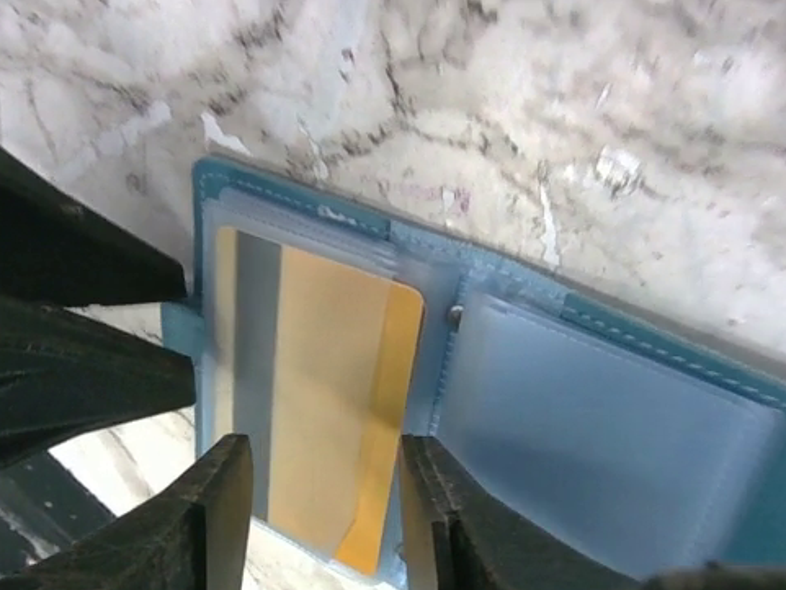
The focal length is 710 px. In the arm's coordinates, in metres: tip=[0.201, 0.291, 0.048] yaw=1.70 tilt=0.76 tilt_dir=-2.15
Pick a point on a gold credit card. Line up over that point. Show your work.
Gold credit card: pixel (312, 357)
Spot straight below the gripper: (380, 411)
Gap right in the picture ≈ -0.018 m
Gap up in the picture ≈ 0.010 m
Picture right, in the arm's axes = (cos(yaw), sin(yaw)) = (cos(1.70), sin(1.70)) = (-0.129, 0.992)
Picture up, in the arm's axes = (-sin(yaw), cos(yaw)) = (-0.992, -0.129)
Move = gap right * picture right + gap up * picture up = -0.018 * (-0.129, 0.992) + 0.010 * (-0.992, -0.129) = (-0.008, -0.019) m
Target = tip + move = (0.201, 0.291) + (-0.008, -0.019) = (0.193, 0.272) m
Distance to move = sqrt((-0.008)^2 + (-0.019)^2) = 0.021 m
Lined up before the move (within 0.02 m)? 0.021 >= 0.02, so no
